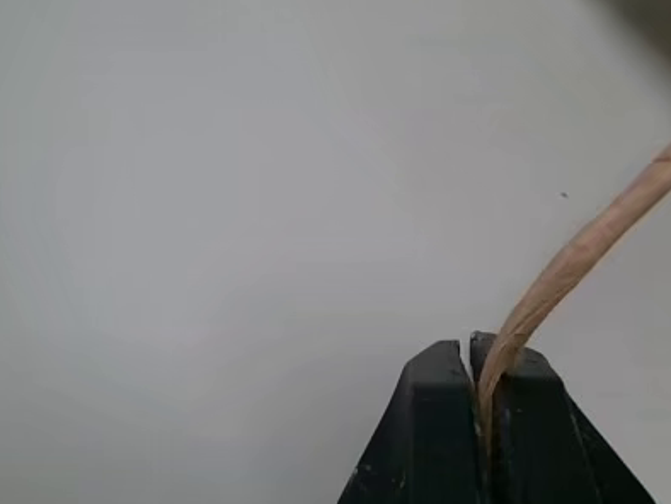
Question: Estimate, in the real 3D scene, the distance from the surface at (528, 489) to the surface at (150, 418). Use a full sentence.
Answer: The segment joining the surface at (528, 489) and the surface at (150, 418) has a length of 6.3 centimeters.

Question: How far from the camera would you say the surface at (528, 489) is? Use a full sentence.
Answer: From the look of it, the surface at (528, 489) is 6.2 centimeters from the camera.

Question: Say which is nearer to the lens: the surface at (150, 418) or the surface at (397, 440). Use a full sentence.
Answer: Between the surface at (150, 418) and the surface at (397, 440), the one closer to the camera is the surface at (397, 440).

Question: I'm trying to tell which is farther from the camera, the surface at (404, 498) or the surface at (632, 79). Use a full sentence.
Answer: Given the surface at (404, 498) and the surface at (632, 79), the farther one from the lens is the surface at (632, 79).

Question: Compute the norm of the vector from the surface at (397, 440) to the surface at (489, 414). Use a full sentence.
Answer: The surface at (489, 414) lies at a distance from the surface at (397, 440) of about 1.1 centimeters.

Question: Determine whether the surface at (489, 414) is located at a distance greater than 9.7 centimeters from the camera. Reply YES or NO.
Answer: NO

